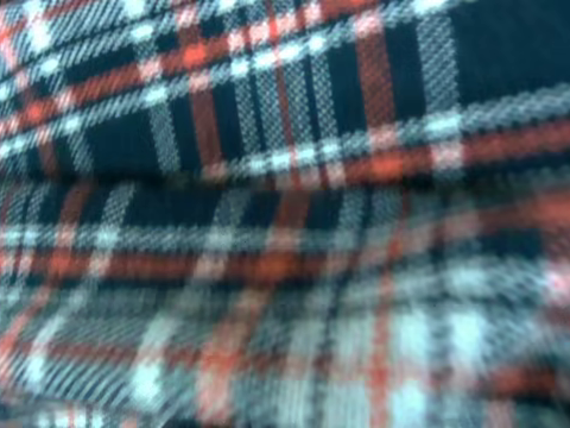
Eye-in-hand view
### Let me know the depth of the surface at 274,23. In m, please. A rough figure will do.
0.09 m.

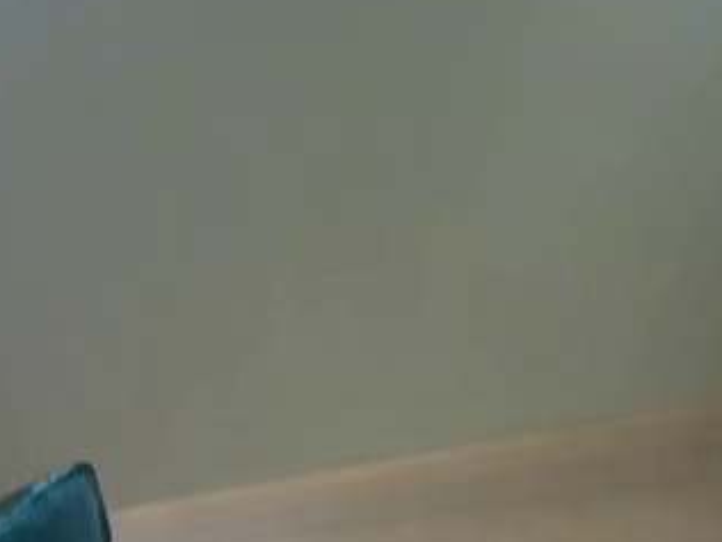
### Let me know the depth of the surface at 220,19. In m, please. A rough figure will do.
0.57 m.

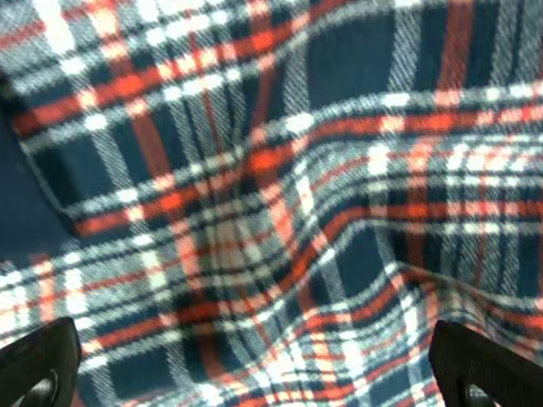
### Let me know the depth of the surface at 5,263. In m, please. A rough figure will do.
0.12 m.

